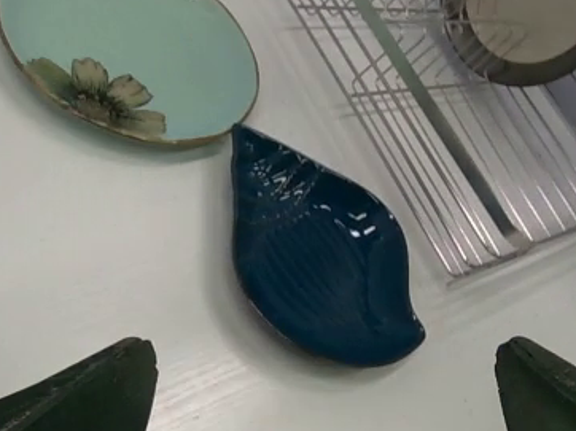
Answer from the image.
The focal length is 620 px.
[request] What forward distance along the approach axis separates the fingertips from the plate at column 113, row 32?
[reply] Something like 368 millimetres.
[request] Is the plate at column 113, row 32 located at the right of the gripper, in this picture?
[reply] No
